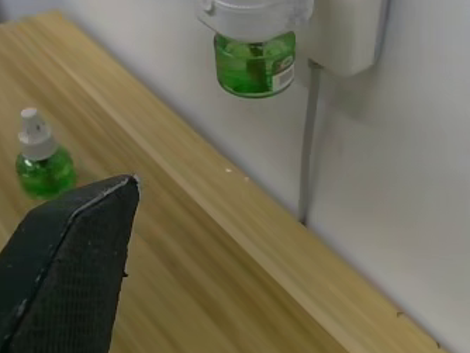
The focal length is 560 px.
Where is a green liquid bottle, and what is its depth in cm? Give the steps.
Pixel: (253, 69)
Edges: (217, 67), (295, 64)
Apparent size = √((295 − 217)² + (67 − 64)²) = 78 px
Actual size ≈ 4.1 cm
Depth = focal length × actual size ÷ apparent size = 560 × 4.1 ÷ 78 = 29.4 cm
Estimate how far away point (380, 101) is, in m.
0.356
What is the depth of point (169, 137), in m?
0.520
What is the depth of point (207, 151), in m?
0.507
